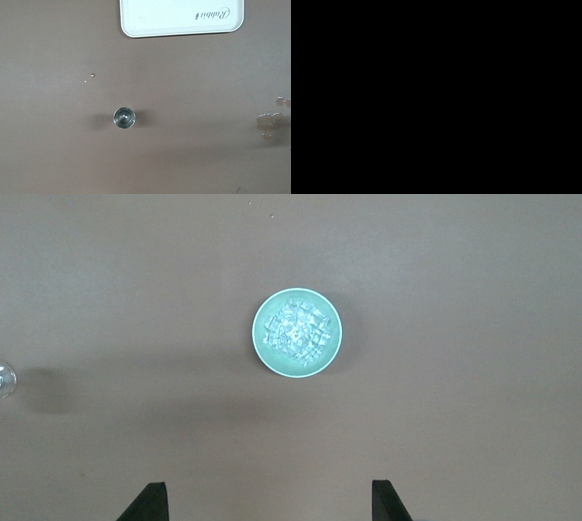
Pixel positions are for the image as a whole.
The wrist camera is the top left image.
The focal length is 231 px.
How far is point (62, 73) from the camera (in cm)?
60.6
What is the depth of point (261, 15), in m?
0.576
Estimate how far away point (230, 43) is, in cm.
58.7
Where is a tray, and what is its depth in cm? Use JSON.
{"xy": [182, 8], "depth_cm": 57.7}
